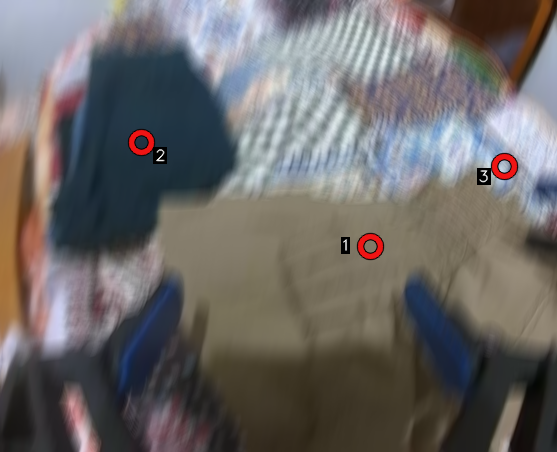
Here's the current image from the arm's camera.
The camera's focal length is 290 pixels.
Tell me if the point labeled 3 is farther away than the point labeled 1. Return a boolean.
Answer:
true
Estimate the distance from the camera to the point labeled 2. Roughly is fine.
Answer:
about 32 cm
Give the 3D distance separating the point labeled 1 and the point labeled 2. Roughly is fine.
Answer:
about 30 cm
